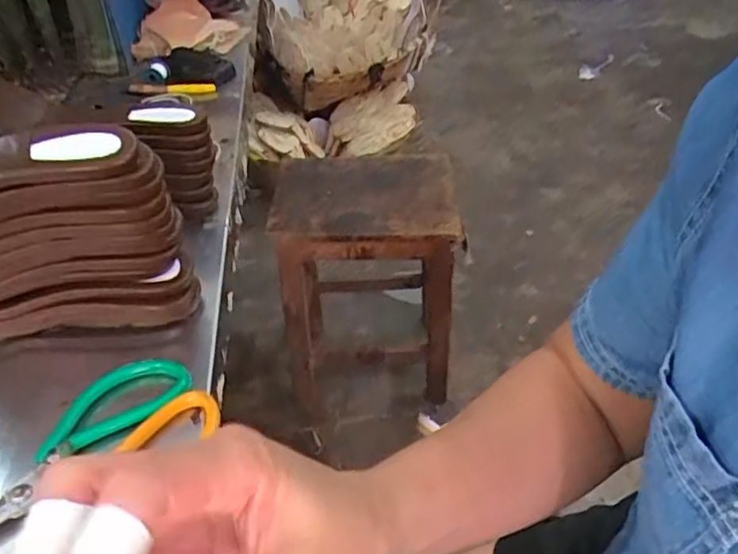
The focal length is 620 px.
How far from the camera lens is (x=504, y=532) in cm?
31.4

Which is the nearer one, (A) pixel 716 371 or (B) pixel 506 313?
(A) pixel 716 371

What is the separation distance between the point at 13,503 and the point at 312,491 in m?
0.253

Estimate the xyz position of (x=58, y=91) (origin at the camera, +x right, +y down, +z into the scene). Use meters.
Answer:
(-0.421, -0.251, 0.842)

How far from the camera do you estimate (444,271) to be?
3.520 ft

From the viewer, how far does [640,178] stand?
1.841 metres

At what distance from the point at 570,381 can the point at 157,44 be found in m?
0.719

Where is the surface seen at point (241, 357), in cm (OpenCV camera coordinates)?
(-27.5, 17.4, 134.3)

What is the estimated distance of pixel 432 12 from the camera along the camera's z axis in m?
1.894

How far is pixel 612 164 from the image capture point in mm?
1930

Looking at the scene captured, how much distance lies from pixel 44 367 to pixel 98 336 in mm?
53

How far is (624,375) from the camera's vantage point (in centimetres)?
32.7

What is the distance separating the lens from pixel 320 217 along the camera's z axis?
100.3cm

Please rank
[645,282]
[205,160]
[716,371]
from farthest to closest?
[205,160] → [645,282] → [716,371]

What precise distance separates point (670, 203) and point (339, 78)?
1.554m

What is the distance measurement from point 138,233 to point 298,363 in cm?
95.4

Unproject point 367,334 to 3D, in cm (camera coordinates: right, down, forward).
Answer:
(-0.3, 13.6, 146.6)

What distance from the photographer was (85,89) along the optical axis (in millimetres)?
821

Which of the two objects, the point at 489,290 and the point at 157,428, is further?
the point at 489,290

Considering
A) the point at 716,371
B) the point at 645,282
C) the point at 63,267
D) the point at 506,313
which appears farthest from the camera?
the point at 506,313

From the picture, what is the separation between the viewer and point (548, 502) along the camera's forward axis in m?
0.329

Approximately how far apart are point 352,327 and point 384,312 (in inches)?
3.42

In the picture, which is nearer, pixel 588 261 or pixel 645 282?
pixel 645 282
